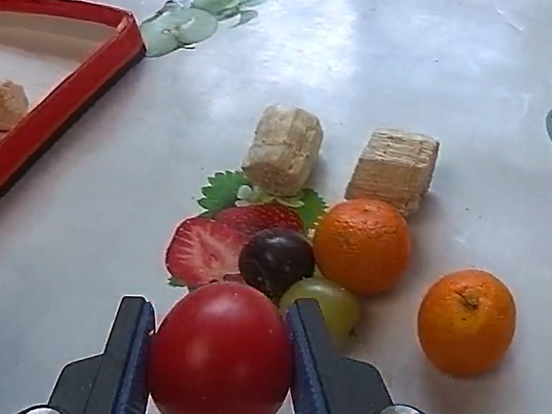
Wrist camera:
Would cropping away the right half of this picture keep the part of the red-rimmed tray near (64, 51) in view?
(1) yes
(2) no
(1)

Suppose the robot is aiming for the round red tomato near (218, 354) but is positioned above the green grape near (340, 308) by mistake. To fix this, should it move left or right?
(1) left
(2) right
(1)

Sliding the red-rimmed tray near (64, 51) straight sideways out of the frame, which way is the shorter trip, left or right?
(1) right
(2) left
(2)

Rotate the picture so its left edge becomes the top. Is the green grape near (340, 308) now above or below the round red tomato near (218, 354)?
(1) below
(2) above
(1)

